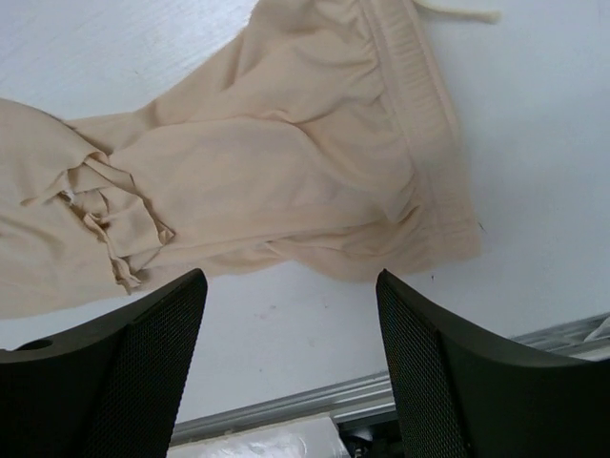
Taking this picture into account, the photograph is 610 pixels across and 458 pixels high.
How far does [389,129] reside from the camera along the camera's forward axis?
28.2 cm

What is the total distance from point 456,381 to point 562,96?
27.1cm

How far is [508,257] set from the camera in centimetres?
30.9

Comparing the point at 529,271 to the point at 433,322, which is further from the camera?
the point at 529,271

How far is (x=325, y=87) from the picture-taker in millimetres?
276

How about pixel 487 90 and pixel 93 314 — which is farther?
pixel 93 314

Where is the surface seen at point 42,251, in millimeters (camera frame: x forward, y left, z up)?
(350, 250, -16)

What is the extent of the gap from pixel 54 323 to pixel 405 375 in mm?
425

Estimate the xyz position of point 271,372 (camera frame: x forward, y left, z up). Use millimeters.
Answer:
(391, 36, -144)

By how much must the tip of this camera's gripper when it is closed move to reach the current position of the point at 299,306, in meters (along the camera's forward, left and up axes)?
(0.205, -0.001, -0.052)

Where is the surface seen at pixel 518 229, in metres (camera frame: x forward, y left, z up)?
(0.299, -0.172, 0.004)

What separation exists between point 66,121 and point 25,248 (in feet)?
0.438

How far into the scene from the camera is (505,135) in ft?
0.895

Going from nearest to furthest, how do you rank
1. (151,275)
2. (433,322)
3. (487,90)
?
(433,322), (487,90), (151,275)

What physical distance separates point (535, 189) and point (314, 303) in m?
0.207

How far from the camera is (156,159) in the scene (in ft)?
1.009

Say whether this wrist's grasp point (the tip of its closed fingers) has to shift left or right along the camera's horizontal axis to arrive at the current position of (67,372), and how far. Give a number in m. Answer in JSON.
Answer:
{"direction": "left", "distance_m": 0.035}

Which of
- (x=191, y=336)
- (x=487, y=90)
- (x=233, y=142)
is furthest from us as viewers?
(x=233, y=142)

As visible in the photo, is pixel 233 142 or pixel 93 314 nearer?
pixel 233 142

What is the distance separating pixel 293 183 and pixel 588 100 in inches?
8.65

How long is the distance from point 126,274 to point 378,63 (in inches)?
11.07

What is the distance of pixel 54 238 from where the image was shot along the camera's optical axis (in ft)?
1.129

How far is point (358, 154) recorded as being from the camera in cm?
29.2

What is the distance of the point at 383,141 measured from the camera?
0.286 metres

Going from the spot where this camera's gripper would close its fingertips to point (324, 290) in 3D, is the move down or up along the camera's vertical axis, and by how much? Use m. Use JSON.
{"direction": "down", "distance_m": 0.035}

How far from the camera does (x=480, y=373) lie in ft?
0.202

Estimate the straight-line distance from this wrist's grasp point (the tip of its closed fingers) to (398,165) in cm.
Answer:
17.7
